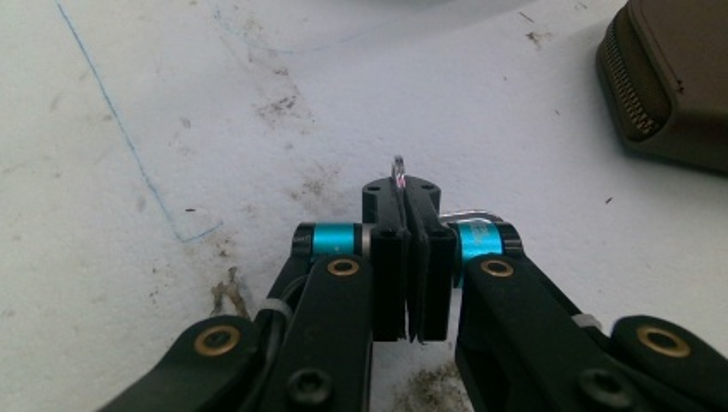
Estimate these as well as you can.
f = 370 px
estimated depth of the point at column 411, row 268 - 3.4 inches
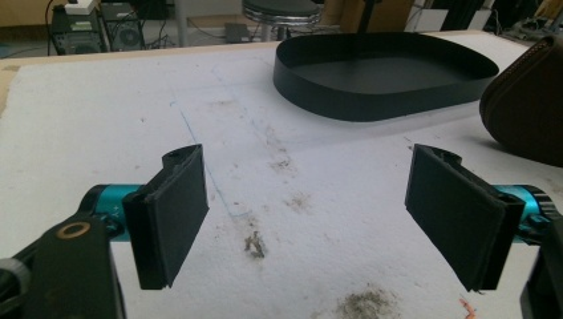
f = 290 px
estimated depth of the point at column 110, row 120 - 9.4 inches
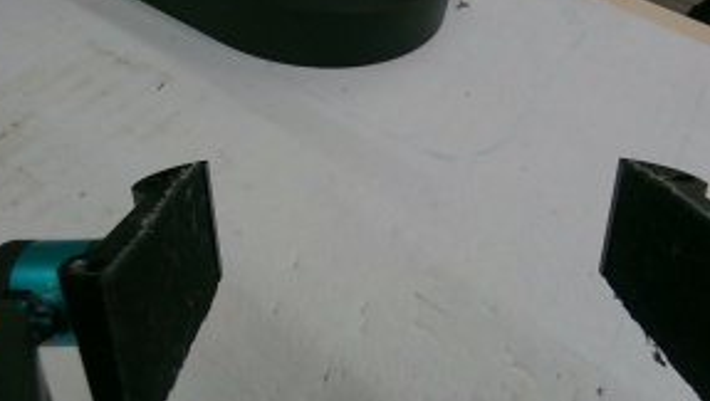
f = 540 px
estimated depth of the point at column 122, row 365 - 3.0 inches
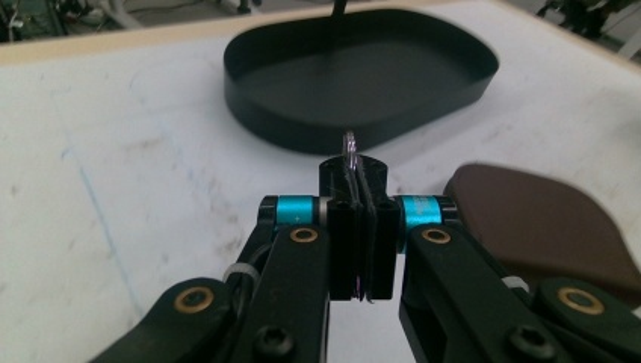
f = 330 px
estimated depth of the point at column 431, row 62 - 14.9 inches
